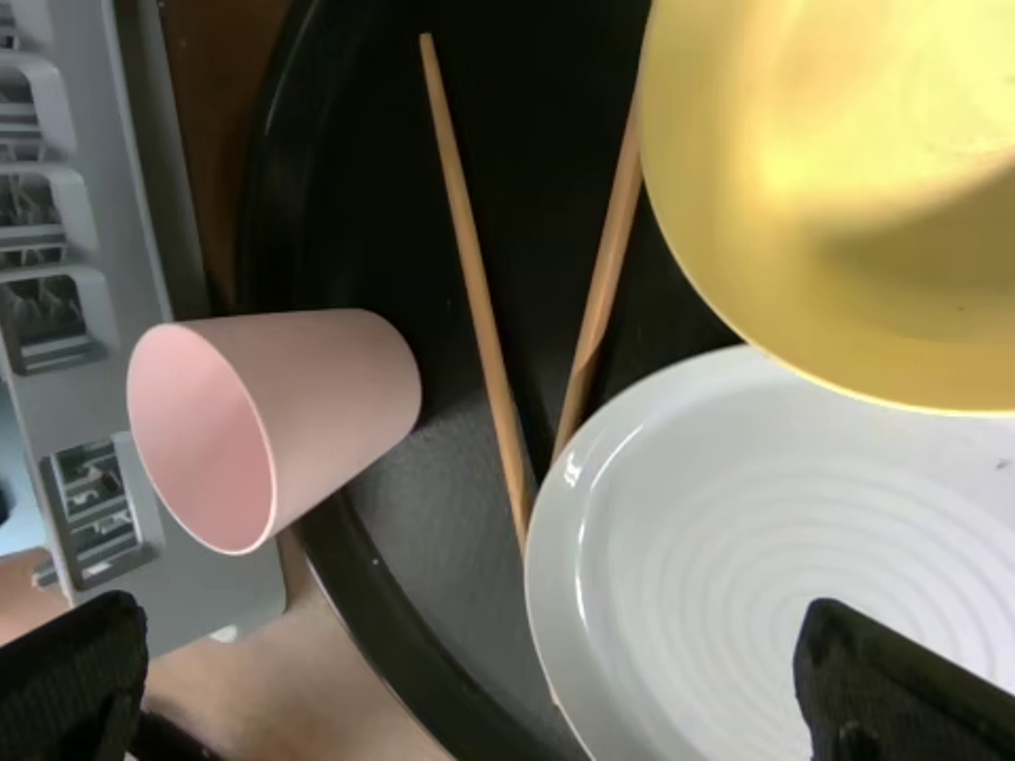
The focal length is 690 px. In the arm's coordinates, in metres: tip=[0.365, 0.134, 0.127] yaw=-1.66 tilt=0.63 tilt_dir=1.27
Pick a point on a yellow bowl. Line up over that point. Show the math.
Yellow bowl: at (899, 140)
Where the gripper would land: (723, 400)
Offset right in the image ≈ 0.030 m
Offset up in the image ≈ 0.068 m
Image right, in the arm's axes = (cos(yaw), sin(yaw)) = (cos(-1.66), sin(-1.66)) = (-0.089, -0.996)
Image up, in the arm's axes = (-sin(yaw), cos(yaw)) = (0.996, -0.089)
Move = offset right · image right + offset up · image up = 0.030 · (-0.089, -0.996) + 0.068 · (0.996, -0.089) = (0.065, -0.036) m
Target = tip + move = (0.365, 0.134) + (0.065, -0.036) = (0.430, 0.098) m
Distance to move = √(0.065² + (-0.036)²) = 0.074 m
Lined up before the move (within 0.02 m)? 0.074 ≥ 0.02, so no
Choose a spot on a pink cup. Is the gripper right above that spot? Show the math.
Pink cup: at (273, 398)
Where the gripper would land: (723, 400)
Offset right in the image ≈ -0.112 m
Offset up in the image ≈ -0.005 m
Image right, in the arm's axes = (cos(yaw), sin(yaw)) = (cos(-1.66), sin(-1.66)) = (-0.089, -0.996)
Image up, in the arm's axes = (-sin(yaw), cos(yaw)) = (0.996, -0.089)
Move = offset right · image right + offset up · image up = -0.112 · (-0.089, -0.996) + (-0.005) · (0.996, -0.089) = (0.005, 0.112) m
Target = tip + move = (0.365, 0.134) + (0.005, 0.112) = (0.370, 0.246) m
Distance to move = √(0.005² + 0.112²) = 0.112 m
Lined up (within 0.02 m)? 0.112 ≥ 0.02, so no
